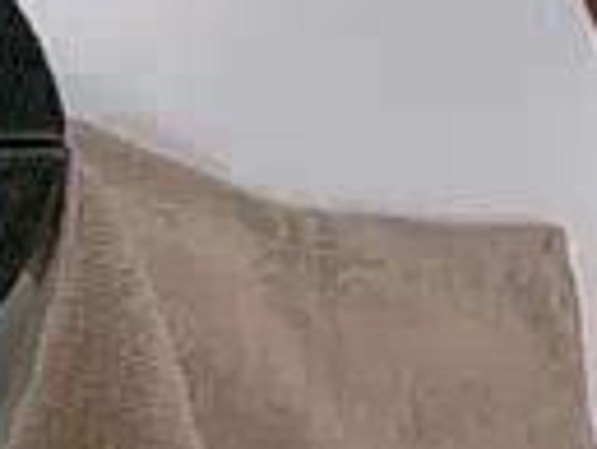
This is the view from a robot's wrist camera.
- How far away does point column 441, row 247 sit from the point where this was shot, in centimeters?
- 39 cm
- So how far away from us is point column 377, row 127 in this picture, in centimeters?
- 39 cm
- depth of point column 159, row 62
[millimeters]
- 329 mm
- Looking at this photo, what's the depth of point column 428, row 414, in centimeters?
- 37 cm
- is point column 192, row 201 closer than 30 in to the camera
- yes
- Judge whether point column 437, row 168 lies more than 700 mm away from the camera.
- no
